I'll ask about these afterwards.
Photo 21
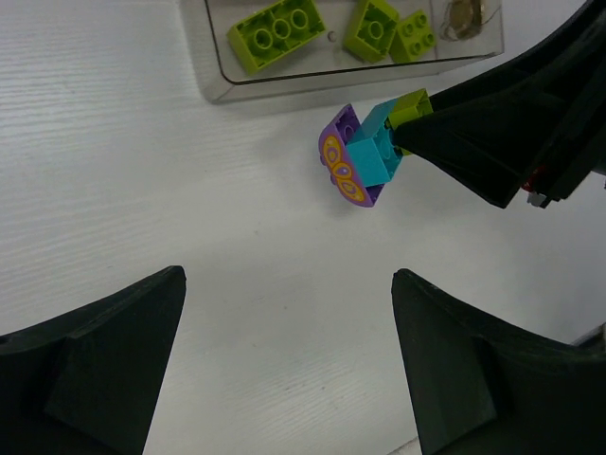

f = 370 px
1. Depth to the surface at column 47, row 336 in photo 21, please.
About 7.8 centimeters.
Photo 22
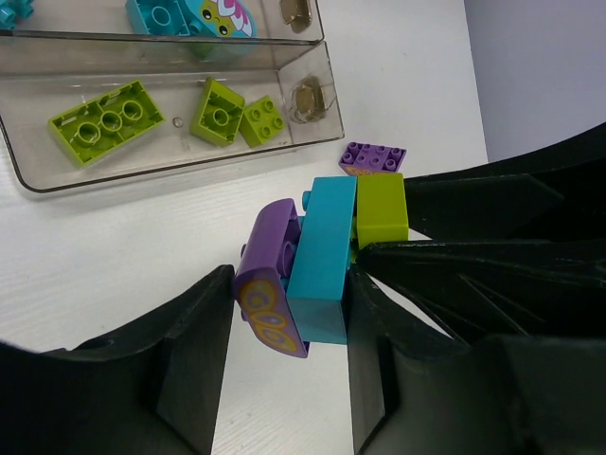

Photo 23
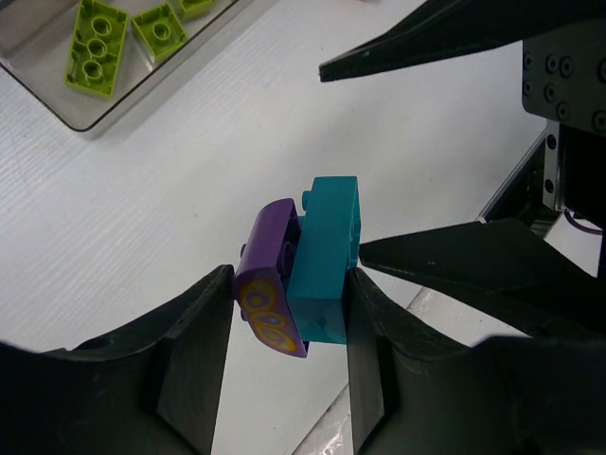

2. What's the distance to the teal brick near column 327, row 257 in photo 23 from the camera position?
About 13.2 centimeters.
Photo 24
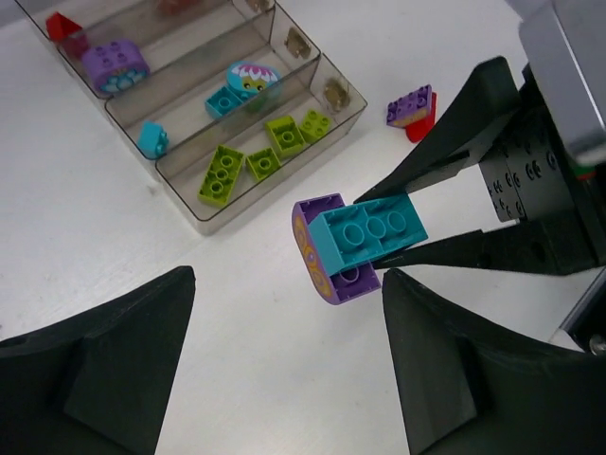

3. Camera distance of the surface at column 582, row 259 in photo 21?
About 47.2 centimeters.
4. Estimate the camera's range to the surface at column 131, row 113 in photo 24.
About 39.6 centimeters.
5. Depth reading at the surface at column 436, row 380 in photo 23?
About 4.8 centimeters.
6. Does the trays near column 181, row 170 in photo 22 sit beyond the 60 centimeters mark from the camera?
Nope.
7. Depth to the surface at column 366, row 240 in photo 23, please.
About 41.4 centimeters.
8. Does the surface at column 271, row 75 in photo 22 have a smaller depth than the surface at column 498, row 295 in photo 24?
Yep.
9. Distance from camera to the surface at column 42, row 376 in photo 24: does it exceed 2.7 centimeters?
Yep.
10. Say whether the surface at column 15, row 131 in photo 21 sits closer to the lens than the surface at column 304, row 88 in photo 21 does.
Yep.
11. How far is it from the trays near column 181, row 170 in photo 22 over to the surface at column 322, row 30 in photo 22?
About 15.9 centimeters.
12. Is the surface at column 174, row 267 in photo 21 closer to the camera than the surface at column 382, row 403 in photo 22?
Nope.
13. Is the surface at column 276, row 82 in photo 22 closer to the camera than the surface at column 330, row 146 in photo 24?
Yep.
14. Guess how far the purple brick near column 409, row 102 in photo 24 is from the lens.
About 45.6 centimeters.
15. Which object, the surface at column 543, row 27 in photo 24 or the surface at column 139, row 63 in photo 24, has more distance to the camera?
The surface at column 139, row 63 in photo 24.
